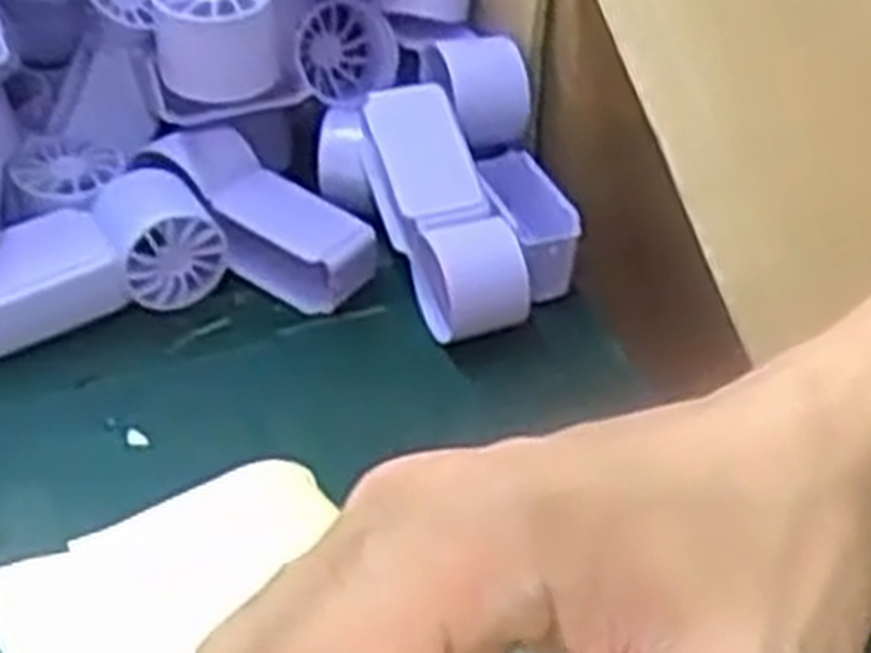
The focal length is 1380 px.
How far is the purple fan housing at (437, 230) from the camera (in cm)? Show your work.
Edge pixels: (390, 89), (495, 333)
Real span ≈ 9.5 cm
Span in pixels = sqrt((495 - 390)^2 + (333 - 89)^2) = 266 px
Distance = focal length * real span / span in pixels = 1380 * 9.5 / 266 = 49.3 cm
